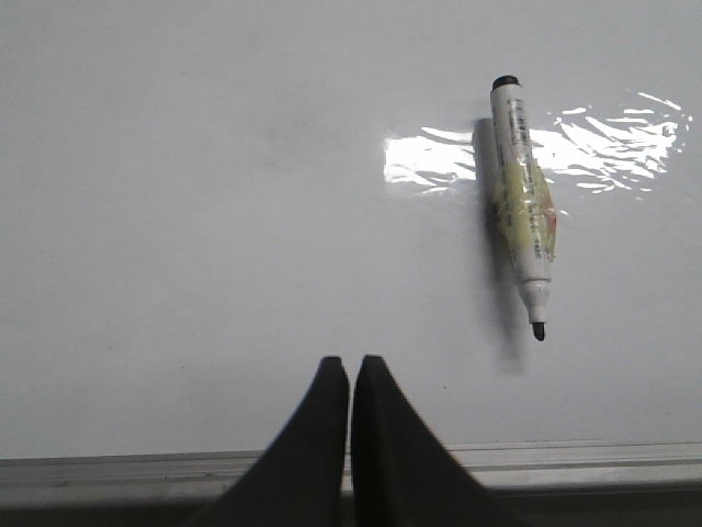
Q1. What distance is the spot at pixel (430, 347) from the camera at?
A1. 0.250 m.

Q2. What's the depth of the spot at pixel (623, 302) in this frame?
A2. 0.259 m.

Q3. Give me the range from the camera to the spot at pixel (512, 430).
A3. 0.239 m.

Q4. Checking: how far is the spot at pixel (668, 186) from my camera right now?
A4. 0.281 m.

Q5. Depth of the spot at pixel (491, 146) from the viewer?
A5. 0.287 m.

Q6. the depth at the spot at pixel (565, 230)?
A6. 0.271 m.

